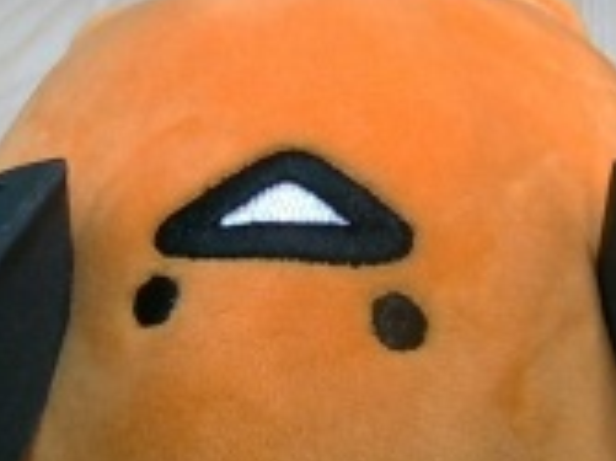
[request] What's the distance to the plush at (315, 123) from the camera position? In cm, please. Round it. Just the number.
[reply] 10
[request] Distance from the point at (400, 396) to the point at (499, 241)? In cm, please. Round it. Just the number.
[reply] 2
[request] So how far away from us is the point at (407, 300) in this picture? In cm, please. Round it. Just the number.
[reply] 9
